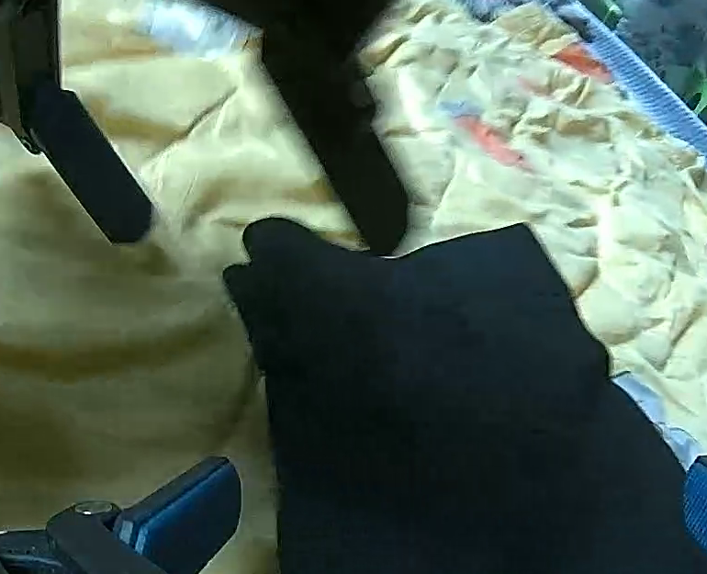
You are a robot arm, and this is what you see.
Estimate the camera's range to the bed at pixel (672,254). Measure in millimeters. -> roughly 482 millimetres
Estimate the camera's range to the pants at pixel (437,405). Measure in millimeters. -> roughly 230 millimetres
Estimate the camera's range to the spot at pixel (675,174). Measure in millimeters. -> roughly 673 millimetres
Estimate the camera's range to the spot at pixel (161,229). Measure in millimeters. -> roughly 239 millimetres
Estimate the camera's range to the spot at pixel (632,522). Measure in millimeters. -> roughly 233 millimetres
Estimate the camera's range to the spot at pixel (575,279). Measure in millimeters. -> roughly 371 millimetres
Quick one: depth of the spot at pixel (62,190) in millimeters? -> roughly 225 millimetres
